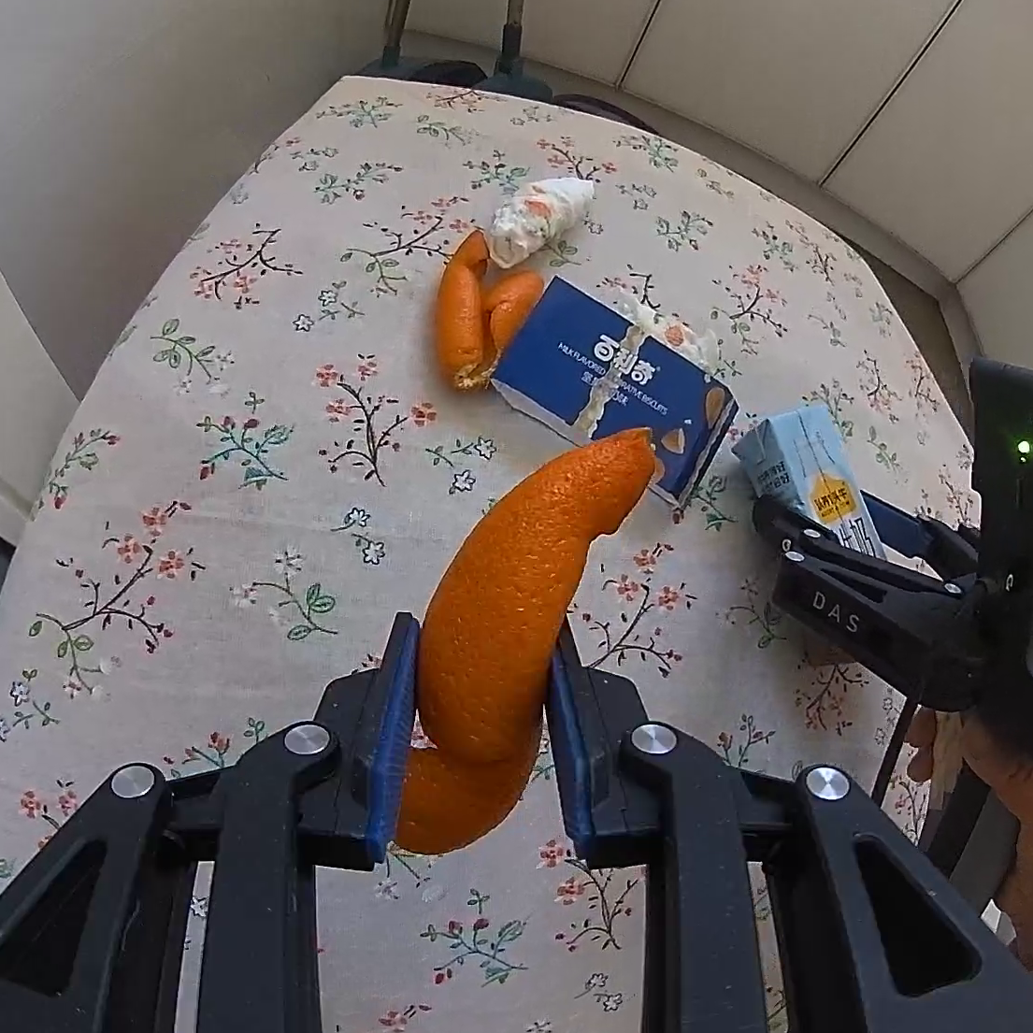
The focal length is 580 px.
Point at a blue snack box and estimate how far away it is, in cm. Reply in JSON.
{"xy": [580, 366], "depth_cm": 23.6}
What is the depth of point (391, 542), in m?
0.217
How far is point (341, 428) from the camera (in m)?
0.229
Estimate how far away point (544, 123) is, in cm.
33.3
